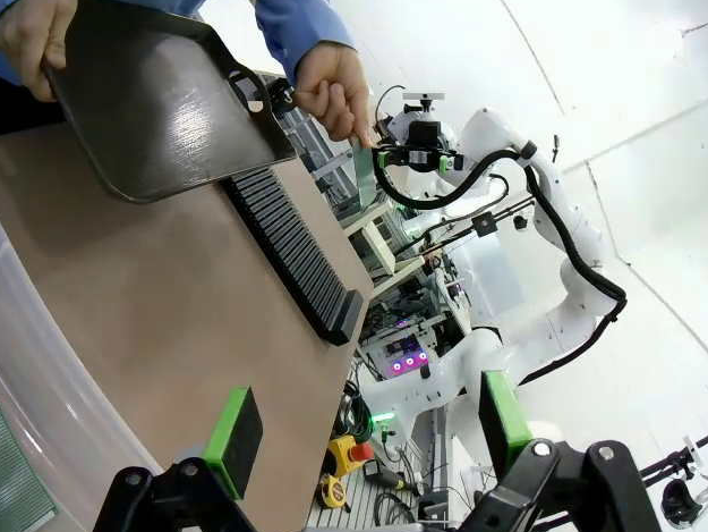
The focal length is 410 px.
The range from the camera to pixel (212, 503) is 88 millimetres.
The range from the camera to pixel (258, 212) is 706 millimetres.
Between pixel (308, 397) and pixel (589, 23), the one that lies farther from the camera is pixel (589, 23).
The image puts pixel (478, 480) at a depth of 1330 millimetres.
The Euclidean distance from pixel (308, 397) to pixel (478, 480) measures 1056 millimetres.
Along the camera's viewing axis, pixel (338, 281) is 882 millimetres out.
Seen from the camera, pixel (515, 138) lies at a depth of 752 millimetres.
